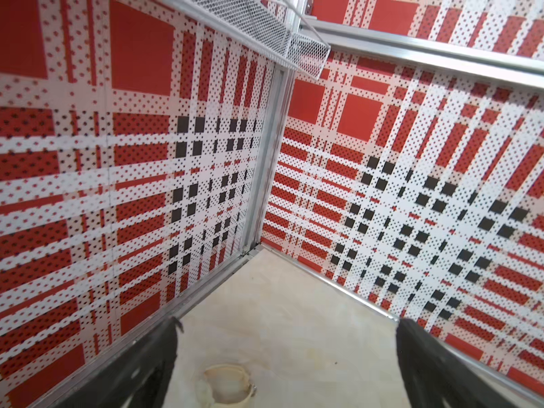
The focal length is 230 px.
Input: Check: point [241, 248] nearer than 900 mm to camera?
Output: yes
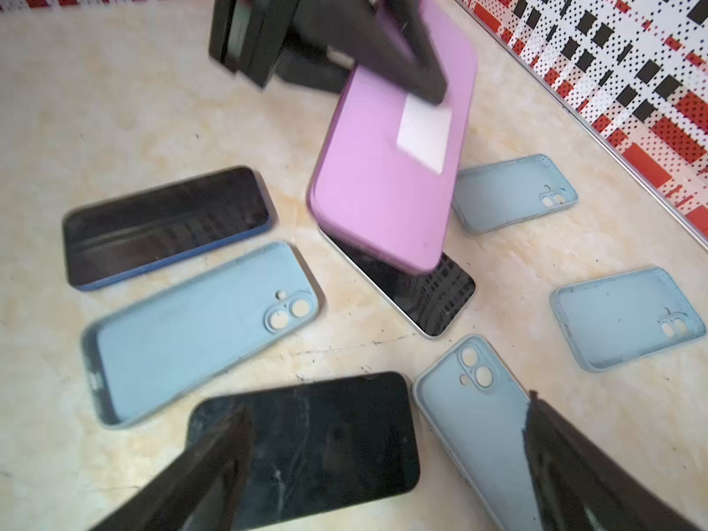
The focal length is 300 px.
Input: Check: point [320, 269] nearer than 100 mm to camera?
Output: no
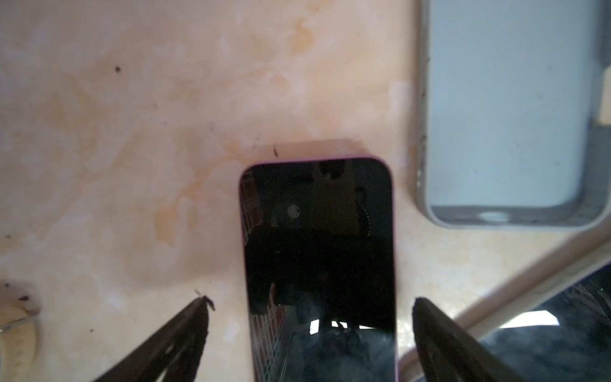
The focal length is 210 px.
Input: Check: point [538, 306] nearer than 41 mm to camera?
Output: no
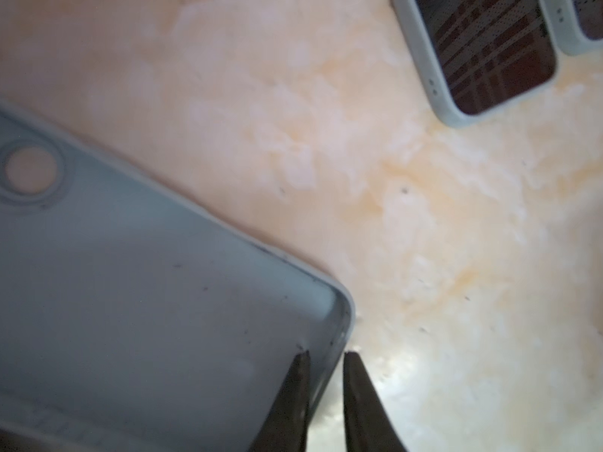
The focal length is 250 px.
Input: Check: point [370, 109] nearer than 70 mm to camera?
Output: no
